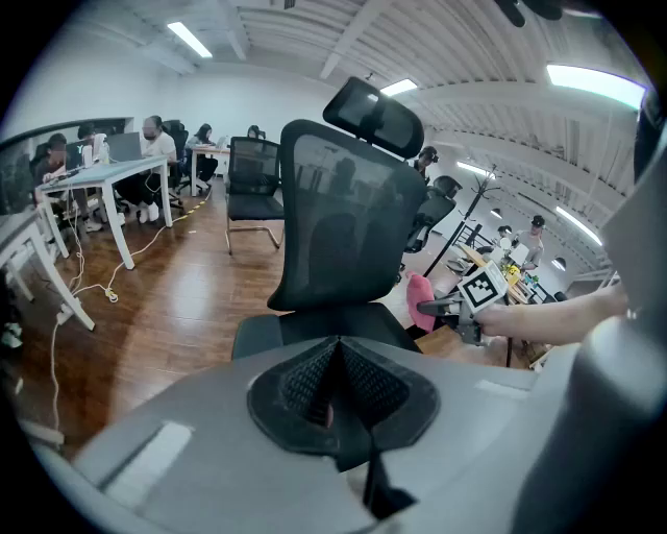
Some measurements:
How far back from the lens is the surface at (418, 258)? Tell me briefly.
Around 251.3 cm.
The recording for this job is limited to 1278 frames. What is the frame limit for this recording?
1278 frames
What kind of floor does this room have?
Brown wood-look flooring
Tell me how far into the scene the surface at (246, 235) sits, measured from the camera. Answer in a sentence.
The depth is 150.8 cm.
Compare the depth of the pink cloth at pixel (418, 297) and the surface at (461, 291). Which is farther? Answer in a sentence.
That's the pink cloth at pixel (418, 297).
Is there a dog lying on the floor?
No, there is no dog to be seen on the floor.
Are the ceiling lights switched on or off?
Switched on
